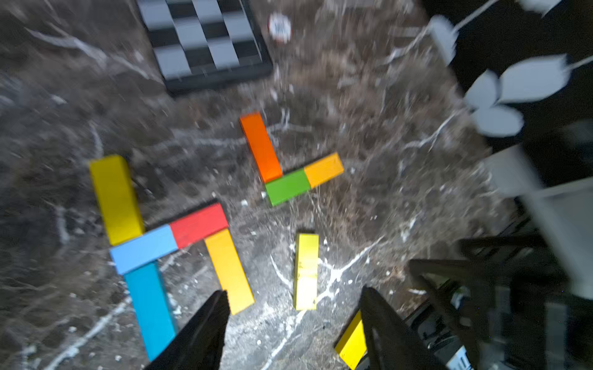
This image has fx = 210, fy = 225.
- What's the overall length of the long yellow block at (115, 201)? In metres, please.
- The longest side of the long yellow block at (115, 201) is approximately 0.093 metres.
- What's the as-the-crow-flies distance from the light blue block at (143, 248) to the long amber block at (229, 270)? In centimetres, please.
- Straight-line distance, the light blue block at (143, 248) to the long amber block at (229, 270): 9.6 centimetres.
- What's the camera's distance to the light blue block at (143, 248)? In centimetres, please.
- The distance between the lens and the light blue block at (143, 248) is 23.0 centimetres.
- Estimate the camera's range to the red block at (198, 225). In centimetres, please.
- From the lens, the red block at (198, 225) is about 24.9 centimetres away.
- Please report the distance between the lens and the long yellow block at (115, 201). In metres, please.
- From where the picture was taken, the long yellow block at (115, 201) is about 0.230 metres away.
